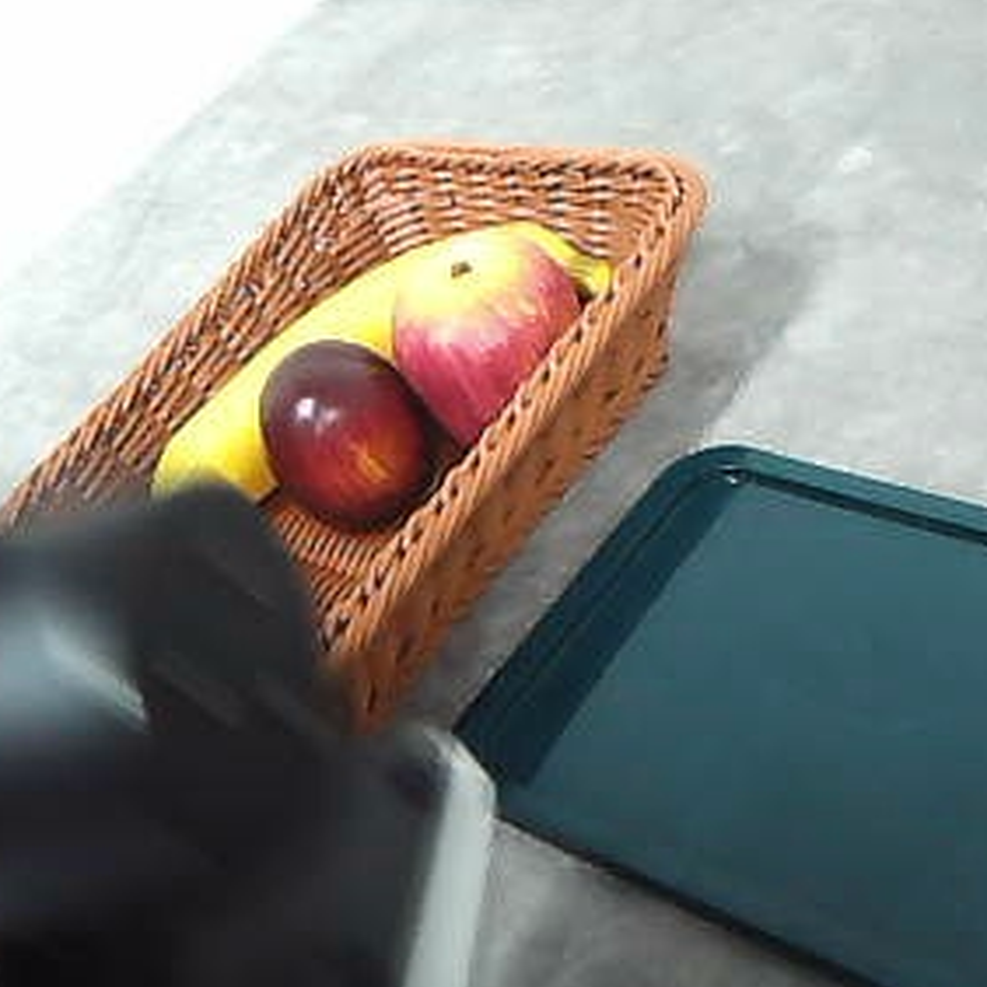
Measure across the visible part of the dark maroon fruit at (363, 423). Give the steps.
Real size ≈ 5.7 cm
Edges: (275, 473), (416, 395)
Size in pixels = √((416 − 275)² + (473 − 395)²) = 161 px
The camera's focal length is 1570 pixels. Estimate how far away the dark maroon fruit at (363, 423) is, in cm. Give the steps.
Depth = focal length × real size ÷ size in pixels = 1570 × 5.7 ÷ 161 = 55.6 cm
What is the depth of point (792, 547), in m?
0.52
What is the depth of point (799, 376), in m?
0.58
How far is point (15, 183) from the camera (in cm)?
84.9
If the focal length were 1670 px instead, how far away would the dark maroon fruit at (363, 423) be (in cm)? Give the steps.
Depth = focal length × real size ÷ size in pixels = 1670 × 5.7 ÷ 161 = 59.1 cm
